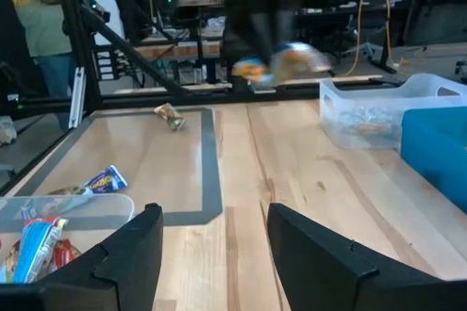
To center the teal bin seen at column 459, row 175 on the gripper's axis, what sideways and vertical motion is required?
right by 28.3 centimetres, then down by 6.9 centimetres
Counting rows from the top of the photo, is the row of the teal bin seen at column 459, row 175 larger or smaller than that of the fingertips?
smaller
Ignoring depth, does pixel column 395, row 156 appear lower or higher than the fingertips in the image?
higher
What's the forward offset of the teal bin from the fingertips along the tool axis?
around 21.5 centimetres
